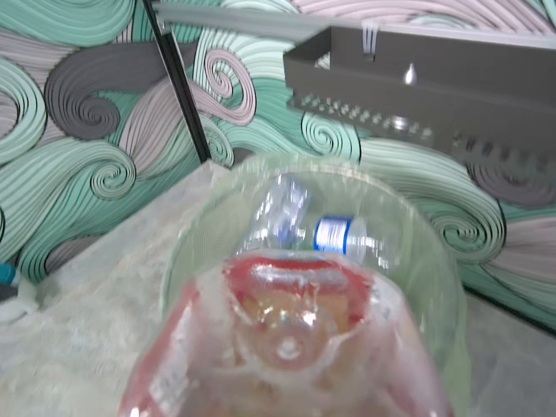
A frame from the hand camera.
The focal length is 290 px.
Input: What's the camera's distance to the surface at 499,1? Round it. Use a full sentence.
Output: The camera sees the surface at 499,1 at a depth of 31 cm.
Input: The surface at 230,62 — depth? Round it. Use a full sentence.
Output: The surface at 230,62 lies at roughly 63 cm from the camera.
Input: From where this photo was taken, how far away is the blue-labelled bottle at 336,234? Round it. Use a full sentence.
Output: The camera sees the blue-labelled bottle at 336,234 at a depth of 33 cm.
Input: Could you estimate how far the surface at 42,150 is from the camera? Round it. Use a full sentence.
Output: The surface at 42,150 lies at roughly 63 cm from the camera.
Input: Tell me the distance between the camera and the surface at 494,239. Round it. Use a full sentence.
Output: The camera sees the surface at 494,239 at a depth of 46 cm.
